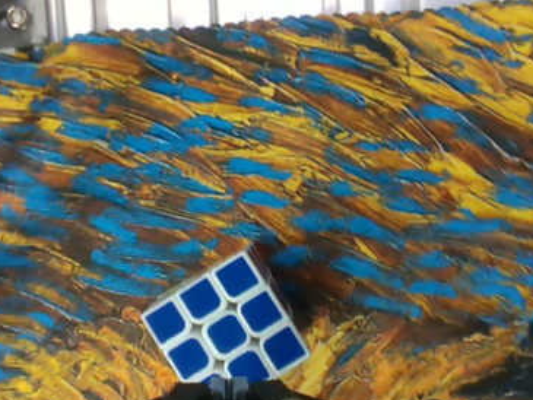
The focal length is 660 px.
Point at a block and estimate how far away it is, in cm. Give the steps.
Location: (218, 323)
Edges: (169, 359), (282, 302)
Span in pixels = √((282 − 169)² + (359 − 302)²) = 127 px
Actual span ≈ 5.5 cm
Depth = focal length × actual span / span in pixels = 660 × 5.5 / 127 = 28.6 cm
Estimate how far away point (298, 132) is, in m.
0.335
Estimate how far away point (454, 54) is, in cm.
33.3
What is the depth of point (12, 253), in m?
0.342
